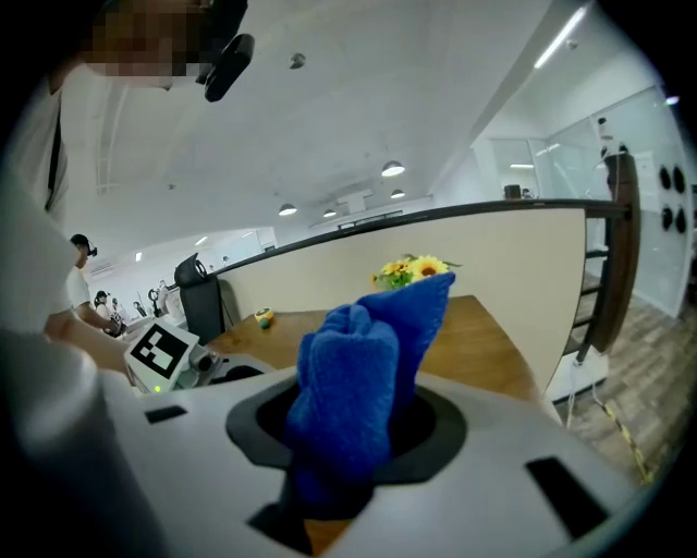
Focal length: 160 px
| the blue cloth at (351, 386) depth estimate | 0.06 metres. |
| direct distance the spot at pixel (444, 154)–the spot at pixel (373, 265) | 3.93 metres. |
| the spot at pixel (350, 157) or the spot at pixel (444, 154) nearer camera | The spot at pixel (444, 154). |
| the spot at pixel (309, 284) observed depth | 0.65 metres. |
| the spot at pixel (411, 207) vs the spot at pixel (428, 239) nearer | The spot at pixel (428, 239). |
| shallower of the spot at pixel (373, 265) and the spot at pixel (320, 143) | The spot at pixel (373, 265). |
